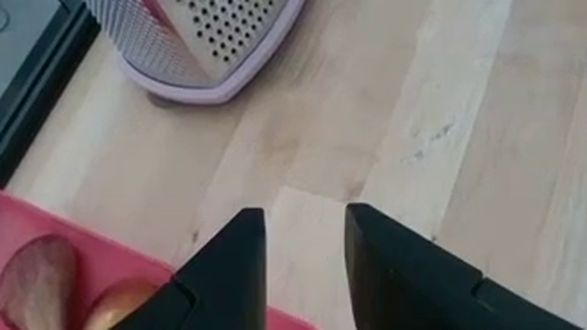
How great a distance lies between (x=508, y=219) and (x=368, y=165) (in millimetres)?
81

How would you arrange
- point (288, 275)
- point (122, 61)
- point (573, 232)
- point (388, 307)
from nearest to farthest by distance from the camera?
point (388, 307) < point (573, 232) < point (288, 275) < point (122, 61)

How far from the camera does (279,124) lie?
37.9 cm

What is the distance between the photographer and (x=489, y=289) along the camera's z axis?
0.07 meters

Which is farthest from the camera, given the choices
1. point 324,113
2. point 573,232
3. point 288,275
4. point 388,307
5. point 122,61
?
point 122,61

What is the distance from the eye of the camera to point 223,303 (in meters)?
0.07

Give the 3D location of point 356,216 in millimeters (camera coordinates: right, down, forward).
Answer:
(11, 9, 103)

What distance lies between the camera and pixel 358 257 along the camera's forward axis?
0.10 m

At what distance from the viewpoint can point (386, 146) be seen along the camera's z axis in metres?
0.35

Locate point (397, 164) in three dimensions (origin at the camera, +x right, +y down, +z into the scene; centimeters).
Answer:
(5.9, -0.1, 34.5)

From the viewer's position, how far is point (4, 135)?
42.8cm

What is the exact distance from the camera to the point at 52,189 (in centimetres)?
41.3

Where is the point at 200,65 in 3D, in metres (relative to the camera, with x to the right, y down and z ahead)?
(-0.059, -0.062, 0.357)

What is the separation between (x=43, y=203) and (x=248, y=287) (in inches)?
14.89

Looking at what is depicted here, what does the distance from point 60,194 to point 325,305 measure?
0.693ft

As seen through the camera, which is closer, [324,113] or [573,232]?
[573,232]

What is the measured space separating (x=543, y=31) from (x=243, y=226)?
0.31m

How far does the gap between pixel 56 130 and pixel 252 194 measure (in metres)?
0.18

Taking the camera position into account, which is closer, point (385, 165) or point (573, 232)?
point (573, 232)

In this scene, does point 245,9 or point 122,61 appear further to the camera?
point 122,61

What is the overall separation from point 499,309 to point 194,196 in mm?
319

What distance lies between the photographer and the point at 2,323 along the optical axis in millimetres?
367

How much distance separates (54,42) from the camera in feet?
1.49
